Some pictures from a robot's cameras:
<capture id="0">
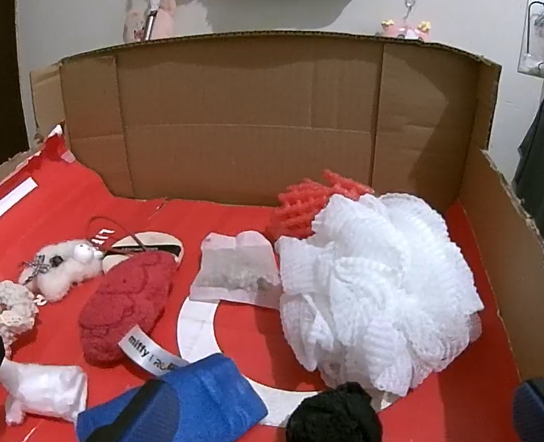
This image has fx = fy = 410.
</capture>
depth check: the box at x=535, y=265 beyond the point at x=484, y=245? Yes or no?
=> No.
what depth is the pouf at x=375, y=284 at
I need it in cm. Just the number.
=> 14.9
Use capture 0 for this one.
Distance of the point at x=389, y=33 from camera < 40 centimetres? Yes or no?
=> No.
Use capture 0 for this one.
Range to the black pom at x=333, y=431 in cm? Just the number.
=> 12.3
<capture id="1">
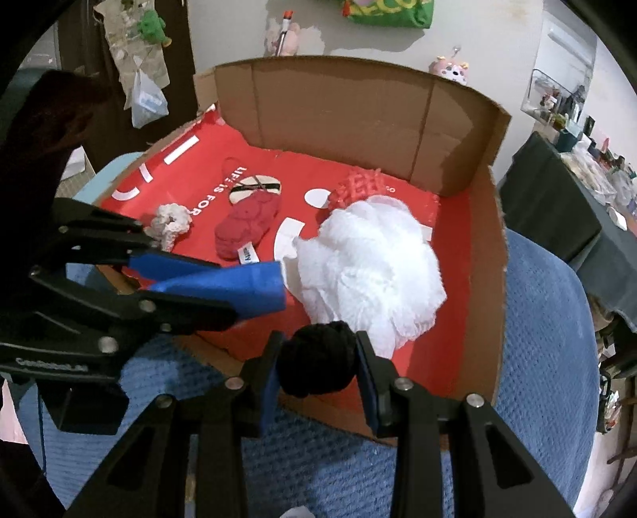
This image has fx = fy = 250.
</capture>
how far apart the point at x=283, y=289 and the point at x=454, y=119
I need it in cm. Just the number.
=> 22.8
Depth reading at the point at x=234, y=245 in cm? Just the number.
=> 17.8
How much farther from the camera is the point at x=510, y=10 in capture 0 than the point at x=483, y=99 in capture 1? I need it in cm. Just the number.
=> 72.6
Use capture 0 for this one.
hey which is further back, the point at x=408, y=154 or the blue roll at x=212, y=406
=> point at x=408, y=154
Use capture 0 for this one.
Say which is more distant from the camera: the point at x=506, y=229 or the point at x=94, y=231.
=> point at x=94, y=231
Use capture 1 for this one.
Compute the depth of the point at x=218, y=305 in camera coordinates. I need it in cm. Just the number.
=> 11.3
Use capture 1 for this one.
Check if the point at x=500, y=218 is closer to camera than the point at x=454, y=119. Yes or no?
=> Yes.
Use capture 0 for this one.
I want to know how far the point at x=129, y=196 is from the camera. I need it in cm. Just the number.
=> 35.7
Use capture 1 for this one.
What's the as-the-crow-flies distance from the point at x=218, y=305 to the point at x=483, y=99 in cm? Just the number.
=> 27.4
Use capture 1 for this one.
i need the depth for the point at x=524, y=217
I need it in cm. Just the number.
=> 66.5
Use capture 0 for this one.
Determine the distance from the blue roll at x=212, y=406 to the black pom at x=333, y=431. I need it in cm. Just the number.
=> 5.3
